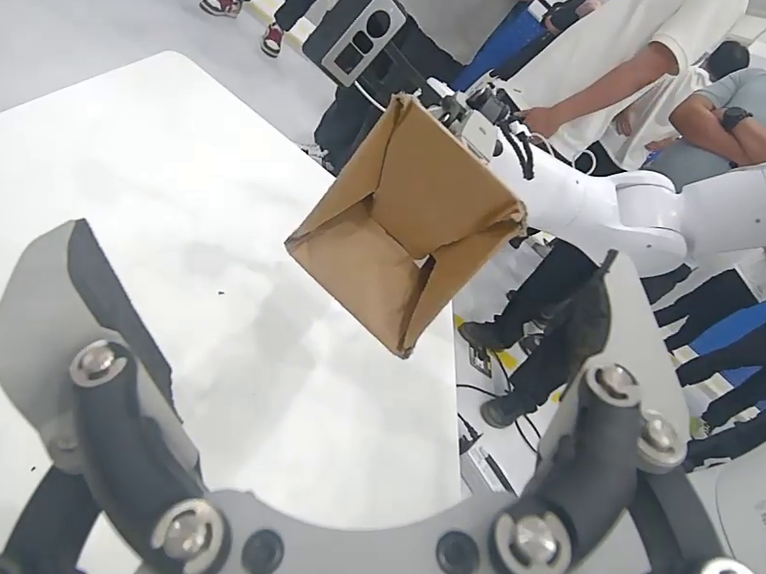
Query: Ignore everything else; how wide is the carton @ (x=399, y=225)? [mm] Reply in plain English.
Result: Approximately 87 mm.
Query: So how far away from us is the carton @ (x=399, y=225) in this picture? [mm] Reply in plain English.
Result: The depth is 218 mm.
